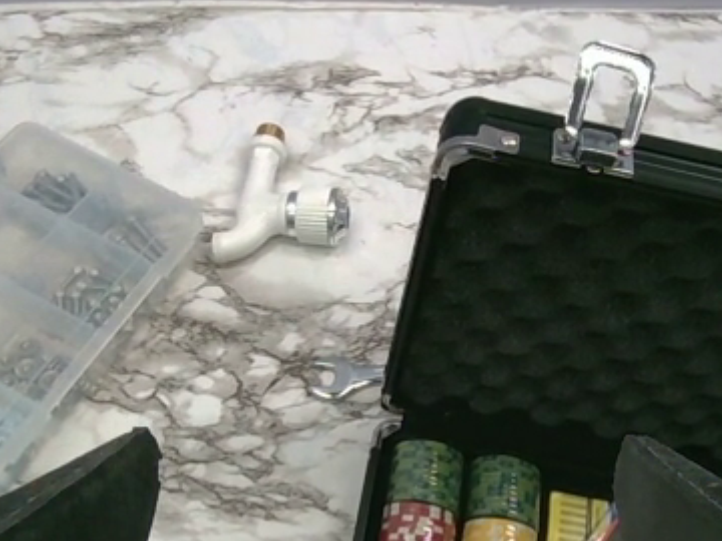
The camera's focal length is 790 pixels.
**Which of pixel (532, 389) and pixel (396, 139) is the camera farther from?**
Pixel (396, 139)

**When you look at this picture and think about how far things are from the camera, which would you say is nearer, pixel (269, 179) or pixel (93, 467)?**
Pixel (93, 467)

**At what distance from the camera does pixel (129, 401) appear (centimetres)? No need to be exact. Write numbers in words.**
Forty-six centimetres

**Guess how far pixel (213, 79) is from the lens. Use centimetres. No need to be exact. Write numbers in words.**
Sixty-one centimetres

**Depth reading at pixel (562, 291) (centimetres)? No need to be exact. Write numbers in words.**
Thirty-four centimetres

